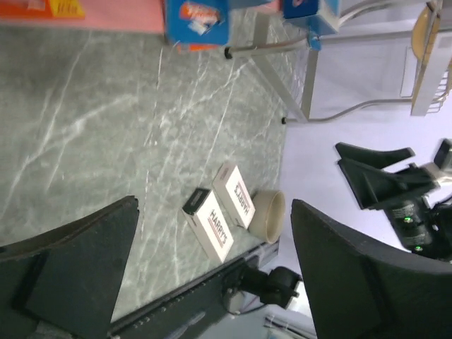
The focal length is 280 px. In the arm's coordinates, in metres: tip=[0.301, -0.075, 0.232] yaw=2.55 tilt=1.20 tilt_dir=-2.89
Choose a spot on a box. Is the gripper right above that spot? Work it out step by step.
Box: at (201, 210)
Going straight down, the gripper lands at: (21, 174)
Error right in the picture ≈ 0.260 m
Error up in the picture ≈ -0.087 m
Picture right, in the arm's axes = (cos(yaw), sin(yaw)) = (cos(2.55), sin(2.55)) = (-0.830, 0.558)
Picture up, in the arm's axes = (-sin(yaw), cos(yaw)) = (-0.558, -0.830)
Move = error right × picture right + error up × picture up = 0.260 × (-0.830, 0.558) + (-0.087) × (-0.558, -0.830) = (-0.167, 0.217) m
New position = tip + move = (0.301, -0.075) + (-0.167, 0.217) = (0.134, 0.142) m
Length of the move = √((-0.167)² + 0.217²) = 0.274 m
Lined up (within 0.02 m)? 0.274 ≥ 0.02, so no
